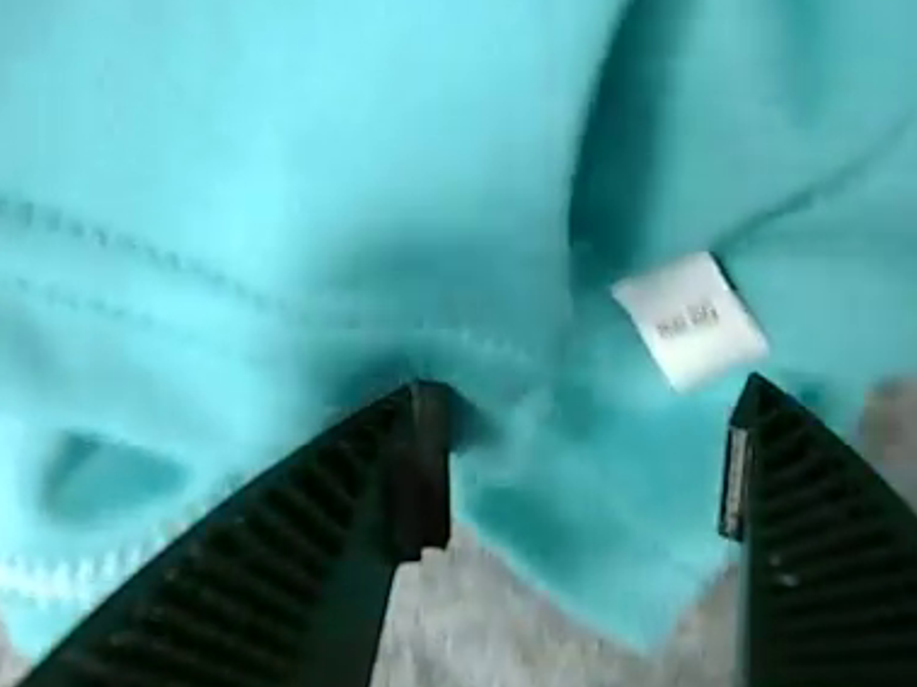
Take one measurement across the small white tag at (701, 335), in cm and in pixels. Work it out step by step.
Real size ≈ 1.5 cm
Opposite edges: (661, 270), (725, 372)
Apparent size = sqrt((725 - 661)^2 + (372 - 270)^2) = 120 px
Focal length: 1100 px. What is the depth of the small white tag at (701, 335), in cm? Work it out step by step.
Distance = focal length * real size / apparent size = 1100 * 1.5 / 120 = 13.8 cm
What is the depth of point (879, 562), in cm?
9.6
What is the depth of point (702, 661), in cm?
15.3
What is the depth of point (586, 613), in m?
0.142
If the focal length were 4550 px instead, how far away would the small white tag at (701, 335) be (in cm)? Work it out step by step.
Distance = focal length * real size / apparent size = 4550 * 1.5 / 120 = 56.9 cm
